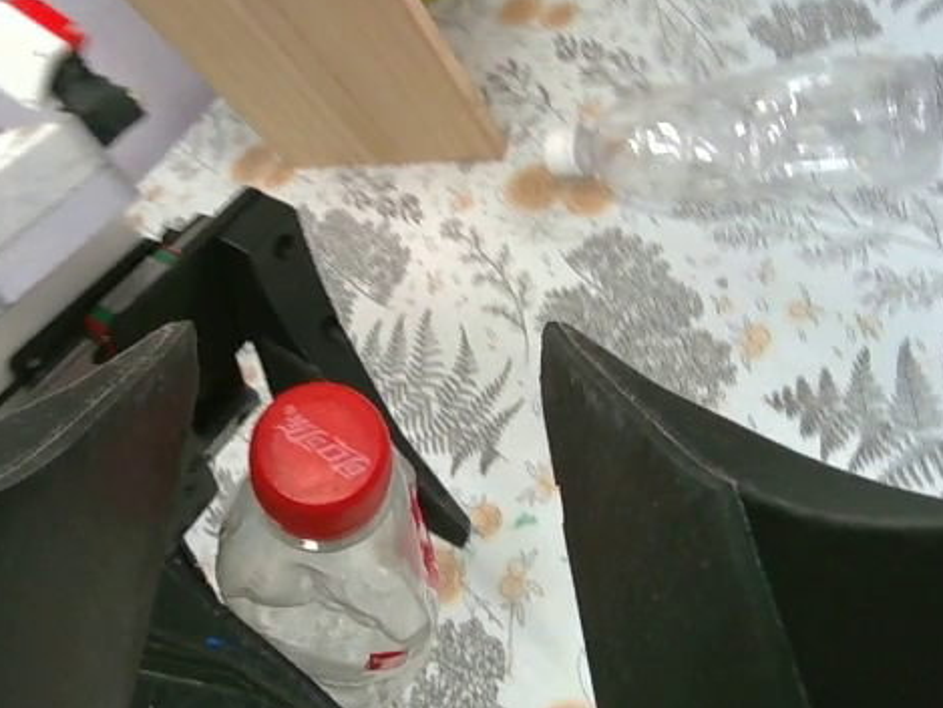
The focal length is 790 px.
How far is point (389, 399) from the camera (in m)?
0.507
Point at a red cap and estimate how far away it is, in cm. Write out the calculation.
Pixel: (322, 443)
Opposite edges: (321, 383), (321, 540)
Span in pixels = 540 − 383 = 157 px
True span ≈ 3.1 cm
Distance from the camera = focal length × true span / span in pixels = 790 × 3.1 / 157 = 15.6 cm
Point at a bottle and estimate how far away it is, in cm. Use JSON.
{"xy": [326, 566], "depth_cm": 18.0}
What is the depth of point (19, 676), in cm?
7.6
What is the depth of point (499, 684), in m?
0.388
